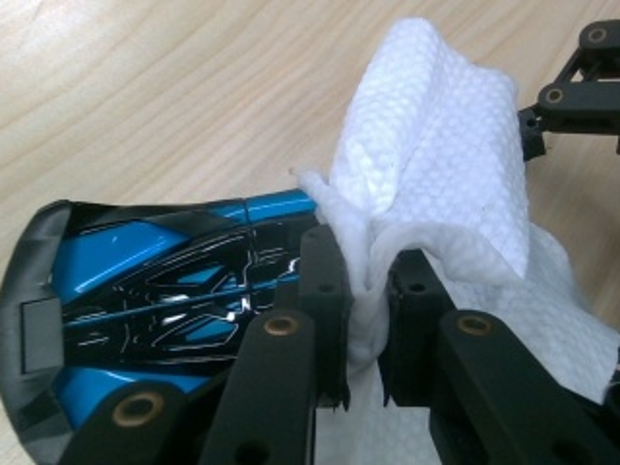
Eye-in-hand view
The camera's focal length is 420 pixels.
is the surface at 312,109 behind the surface at 427,179 depth-wise
A: Yes
B: No
A: Yes
Need depth of the surface at 223,287 from the camera.
A: 6 cm
B: 12 cm
B: 12 cm
Range to the surface at 607,357?
A: 25 cm
B: 16 cm
C: 10 cm
C: 10 cm
What is the distance between the camera and the surface at 390,340?
A: 8 cm
B: 16 cm
A: 8 cm
Report the point-to-point distance between the surface at 390,340 and the surface at 607,357.
A: 6 cm
B: 3 cm
A: 6 cm
Does the surface at 59,86 fall at a range of less than 40 cm from the camera?
A: No
B: Yes
B: Yes
From where this photo was taken, how far away is the surface at 59,70?
A: 16 cm
B: 80 cm
C: 175 cm
D: 36 cm
A: 16 cm
Calculate the distance from the surface at 223,287 to the surface at 59,86.
A: 17 cm
B: 26 cm
C: 11 cm
C: 11 cm
